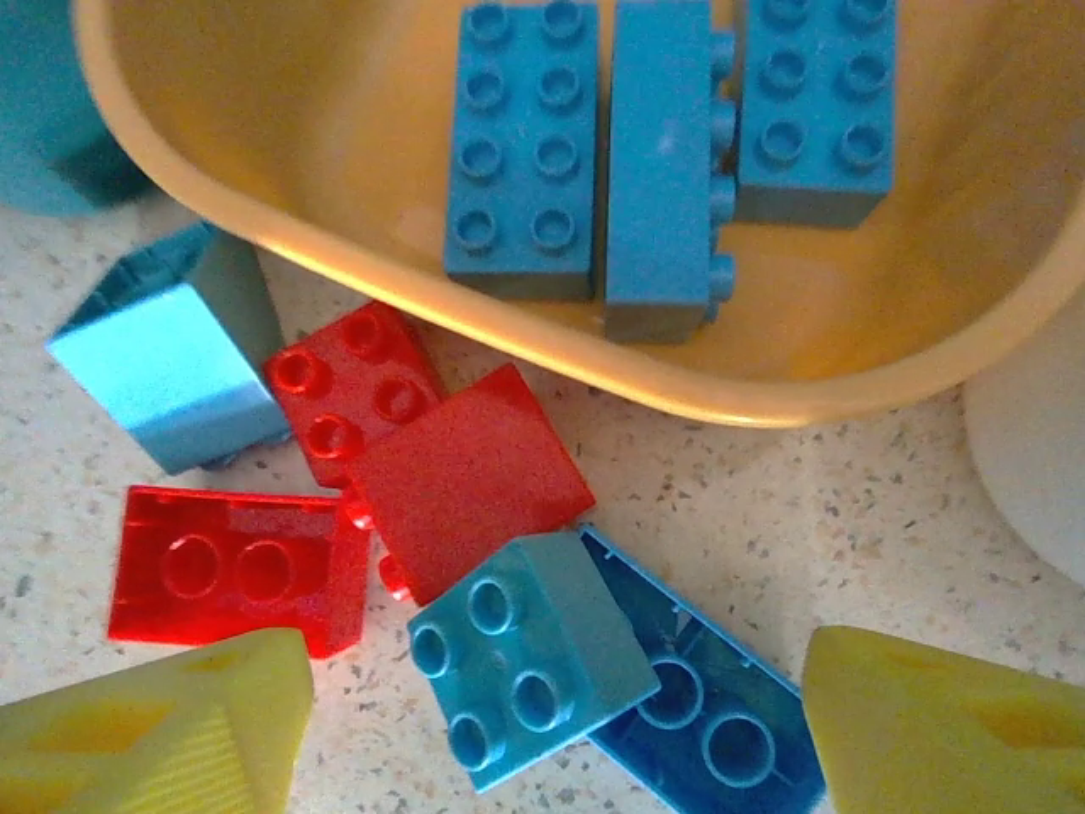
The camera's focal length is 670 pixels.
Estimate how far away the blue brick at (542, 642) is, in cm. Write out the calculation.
True size: about 3.5 cm
Opposite edges: (437, 703), (615, 601)
Apparent size = sqrt((615 - 437)^2 + (703 - 601)^2) = 205 px
Distance from the camera = focal length * true size / apparent size = 670 * 3.5 / 205 = 11.4 cm
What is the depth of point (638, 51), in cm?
13.0
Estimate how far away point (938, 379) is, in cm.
8.5
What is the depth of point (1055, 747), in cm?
6.0
